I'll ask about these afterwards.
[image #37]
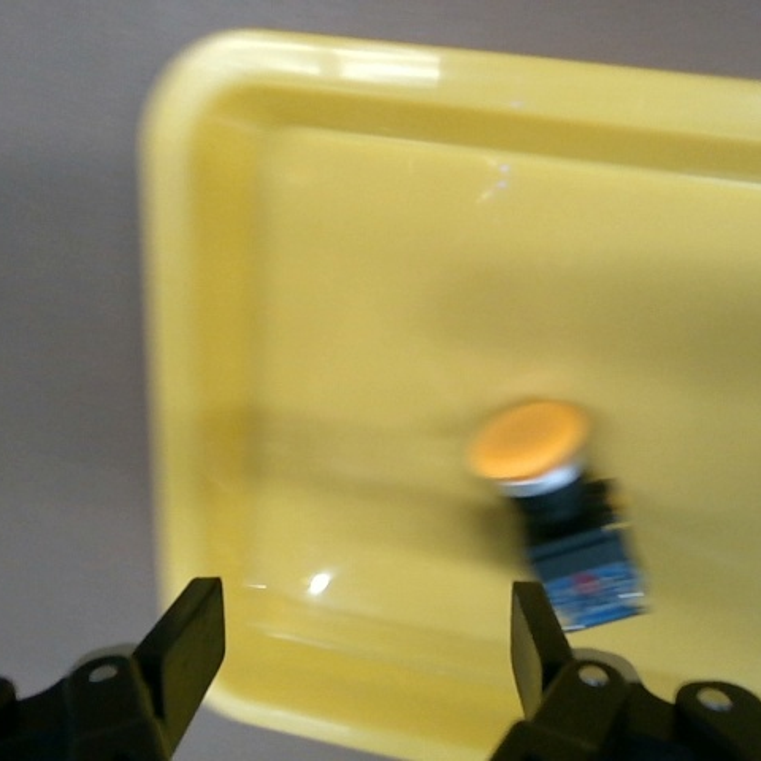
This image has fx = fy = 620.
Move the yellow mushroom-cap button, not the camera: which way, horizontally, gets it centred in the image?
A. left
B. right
A. left
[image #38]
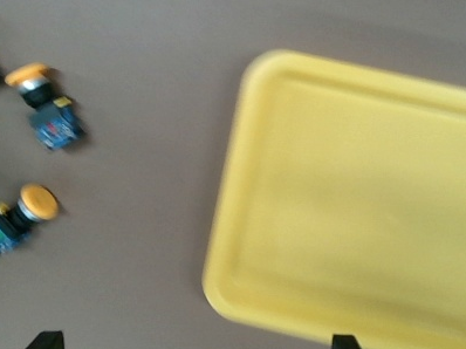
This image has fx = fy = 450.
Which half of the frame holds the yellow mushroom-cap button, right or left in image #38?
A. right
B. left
B. left
